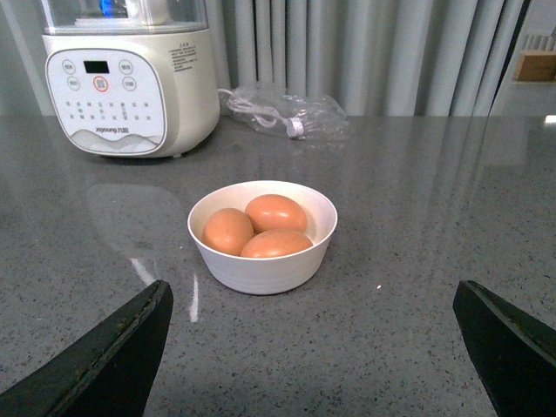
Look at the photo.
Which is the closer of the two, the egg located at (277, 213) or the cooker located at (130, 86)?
the egg
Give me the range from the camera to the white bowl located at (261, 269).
about 23.2 centimetres
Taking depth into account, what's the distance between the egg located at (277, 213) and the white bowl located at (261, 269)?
about 7.0 centimetres
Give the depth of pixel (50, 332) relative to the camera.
about 23.3 centimetres
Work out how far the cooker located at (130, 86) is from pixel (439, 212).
about 38.2 centimetres
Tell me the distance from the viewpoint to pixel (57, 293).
about 26.5 centimetres
